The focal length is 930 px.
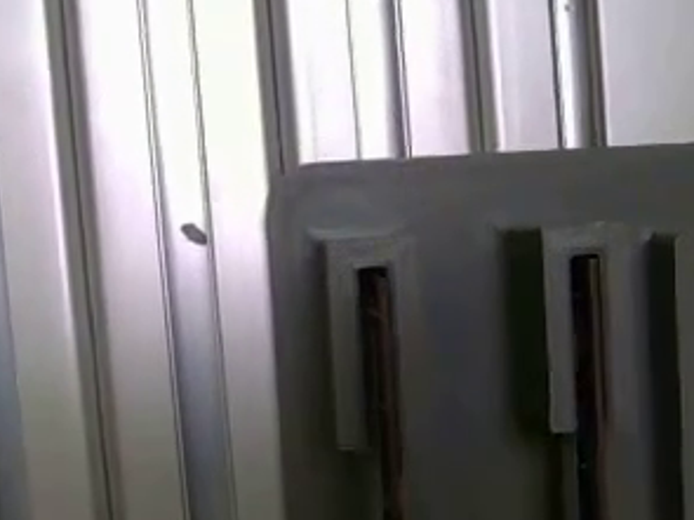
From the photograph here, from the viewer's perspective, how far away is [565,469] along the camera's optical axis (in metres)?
0.175

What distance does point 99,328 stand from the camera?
176 millimetres

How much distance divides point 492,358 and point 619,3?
2.92 inches

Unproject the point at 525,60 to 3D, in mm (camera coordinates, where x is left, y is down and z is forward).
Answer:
(-35, -39, 184)

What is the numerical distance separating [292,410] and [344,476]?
16 mm

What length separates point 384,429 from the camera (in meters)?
0.167

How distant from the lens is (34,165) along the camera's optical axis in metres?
0.175

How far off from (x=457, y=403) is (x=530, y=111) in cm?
5.8

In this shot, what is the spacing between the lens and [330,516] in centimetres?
17.3

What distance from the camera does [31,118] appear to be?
17.5cm

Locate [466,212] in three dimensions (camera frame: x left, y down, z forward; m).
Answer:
(-0.022, -0.009, 0.174)

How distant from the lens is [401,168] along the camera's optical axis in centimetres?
17.4

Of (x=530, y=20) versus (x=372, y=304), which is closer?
(x=372, y=304)

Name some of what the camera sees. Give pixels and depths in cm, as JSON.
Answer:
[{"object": "ram", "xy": [377, 415], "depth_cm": 16.7}, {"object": "grey holder", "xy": [506, 203], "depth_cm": 17.4}]

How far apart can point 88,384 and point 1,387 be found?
0.055ft

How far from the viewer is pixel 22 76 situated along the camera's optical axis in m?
0.175
